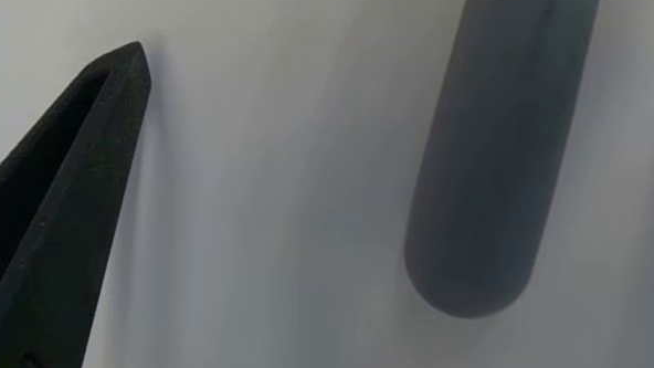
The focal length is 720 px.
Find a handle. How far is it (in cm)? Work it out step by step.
Position in the image: (492, 157)
Edges: (451, 54), (577, 86)
Apparent span = √((577 - 451)² + (86 - 54)²) = 130 px
Real span ≈ 2.1 cm
Distance = focal length × real span / apparent span = 720 × 2.1 / 130 = 11.6 cm
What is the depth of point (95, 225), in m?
0.096
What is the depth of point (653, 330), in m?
0.149
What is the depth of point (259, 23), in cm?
12.9
